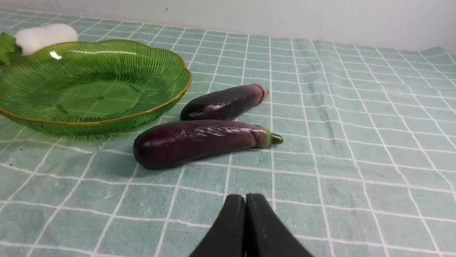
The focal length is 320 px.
In the photo, the green-capped eggplant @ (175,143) appears, relative to the green plate @ (86,88), more to the right.
For the green plate @ (86,88) versus the green-capped eggplant in the camera frame, the vertical direction is up.
